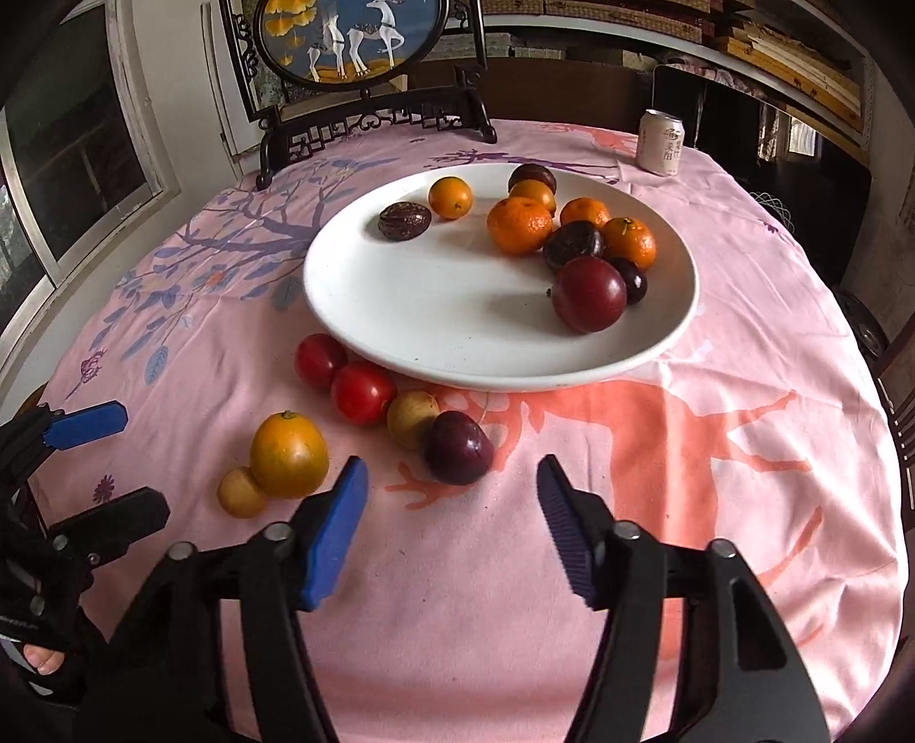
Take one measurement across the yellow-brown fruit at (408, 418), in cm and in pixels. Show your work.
True span: about 2.5 cm
Edge pixels: (396, 441), (425, 391)
Apparent span = sqrt((425 - 396)^2 + (441 - 391)^2) = 58 px
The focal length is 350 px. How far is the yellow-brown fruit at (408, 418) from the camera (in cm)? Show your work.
Distance from the camera = focal length * true span / apparent span = 350 * 2.5 / 58 = 15.1 cm
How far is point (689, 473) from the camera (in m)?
0.13
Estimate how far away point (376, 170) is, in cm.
38.0
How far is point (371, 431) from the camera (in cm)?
16.3
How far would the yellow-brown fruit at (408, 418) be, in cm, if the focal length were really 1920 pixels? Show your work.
Distance from the camera = focal length * true span / apparent span = 1920 * 2.5 / 58 = 82.8 cm
